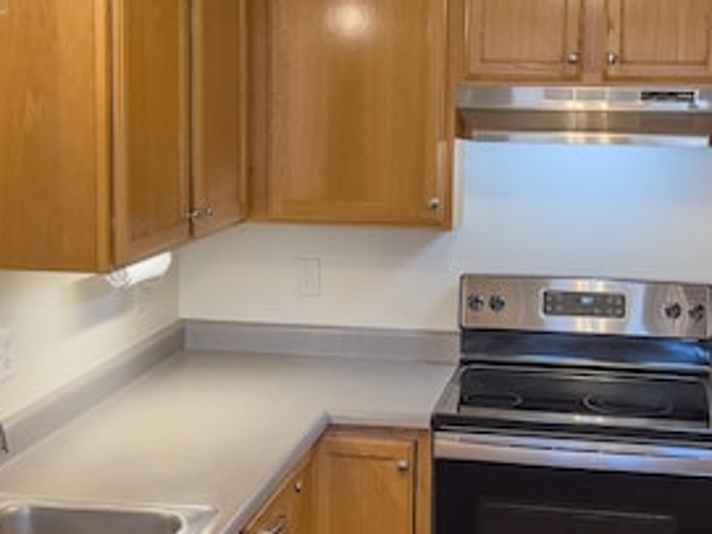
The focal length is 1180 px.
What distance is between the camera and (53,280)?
9.45ft

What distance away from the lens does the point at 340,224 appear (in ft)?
11.3

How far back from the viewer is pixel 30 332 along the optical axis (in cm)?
280

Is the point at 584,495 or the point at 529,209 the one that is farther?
the point at 529,209

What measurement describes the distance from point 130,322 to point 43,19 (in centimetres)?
115

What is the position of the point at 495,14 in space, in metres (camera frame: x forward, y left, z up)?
(3.17, -0.38, 0.69)

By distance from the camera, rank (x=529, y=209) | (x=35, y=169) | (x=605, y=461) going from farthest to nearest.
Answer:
(x=529, y=209)
(x=605, y=461)
(x=35, y=169)

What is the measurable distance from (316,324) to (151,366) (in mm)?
536

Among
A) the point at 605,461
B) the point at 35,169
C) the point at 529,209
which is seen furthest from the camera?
the point at 529,209

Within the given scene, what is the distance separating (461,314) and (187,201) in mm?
1012

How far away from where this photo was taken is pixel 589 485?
2983 millimetres

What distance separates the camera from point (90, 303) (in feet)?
10.2

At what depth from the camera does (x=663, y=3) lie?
3077mm

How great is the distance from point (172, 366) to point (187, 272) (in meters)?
0.35

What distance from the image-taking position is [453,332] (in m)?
3.64

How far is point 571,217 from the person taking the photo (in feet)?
11.5

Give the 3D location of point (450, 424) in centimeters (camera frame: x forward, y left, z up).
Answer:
(305, -25, -40)

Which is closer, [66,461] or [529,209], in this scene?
[66,461]

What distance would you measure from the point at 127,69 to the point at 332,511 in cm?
132

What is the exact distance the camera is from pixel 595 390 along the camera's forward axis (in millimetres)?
3375

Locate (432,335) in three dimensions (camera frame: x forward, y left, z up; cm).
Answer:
(365, -24, -21)

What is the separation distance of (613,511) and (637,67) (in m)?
1.16

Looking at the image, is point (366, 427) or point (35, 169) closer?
point (35, 169)
